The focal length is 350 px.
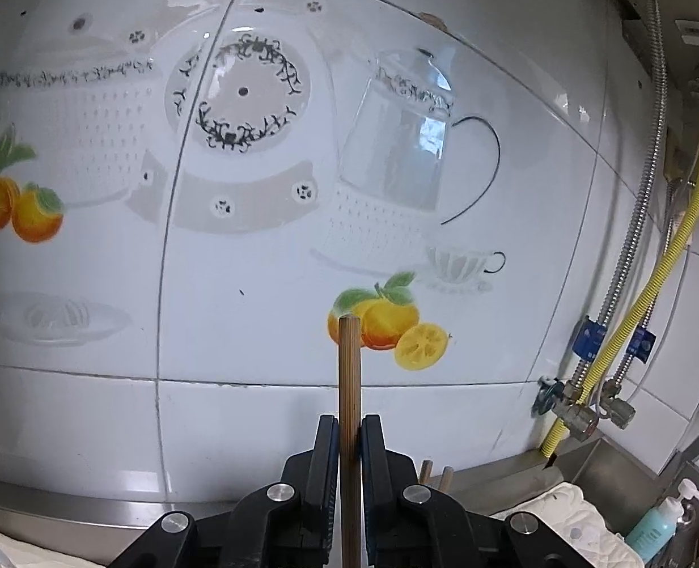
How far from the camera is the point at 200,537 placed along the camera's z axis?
0.195ft

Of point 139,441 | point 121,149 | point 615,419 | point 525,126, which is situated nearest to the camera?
point 121,149

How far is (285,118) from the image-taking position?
0.164 metres

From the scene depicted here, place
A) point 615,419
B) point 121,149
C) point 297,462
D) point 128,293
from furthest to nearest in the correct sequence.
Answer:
point 615,419 → point 128,293 → point 121,149 → point 297,462

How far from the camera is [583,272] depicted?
30.4 centimetres

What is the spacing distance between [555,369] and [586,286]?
10.0 centimetres

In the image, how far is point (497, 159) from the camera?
222mm

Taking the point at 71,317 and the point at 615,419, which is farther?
the point at 615,419

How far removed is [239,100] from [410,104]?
0.316 ft

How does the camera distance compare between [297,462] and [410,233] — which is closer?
[297,462]

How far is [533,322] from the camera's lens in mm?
291

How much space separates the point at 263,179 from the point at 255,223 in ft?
0.075

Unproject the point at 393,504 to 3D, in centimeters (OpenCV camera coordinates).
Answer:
(1.0, 5.1, 6.9)

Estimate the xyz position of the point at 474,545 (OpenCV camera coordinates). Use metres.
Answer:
(0.026, 0.053, 0.053)

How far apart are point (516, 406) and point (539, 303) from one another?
0.119 meters

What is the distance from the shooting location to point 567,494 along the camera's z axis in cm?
39.7

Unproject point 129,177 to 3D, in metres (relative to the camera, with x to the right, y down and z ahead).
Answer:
(-0.107, -0.056, 0.142)

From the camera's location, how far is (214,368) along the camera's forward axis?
0.618 ft

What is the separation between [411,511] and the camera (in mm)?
68

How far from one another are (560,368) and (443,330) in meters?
0.206

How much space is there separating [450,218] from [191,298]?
165mm

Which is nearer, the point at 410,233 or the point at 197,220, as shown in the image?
the point at 197,220

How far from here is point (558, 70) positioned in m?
0.220
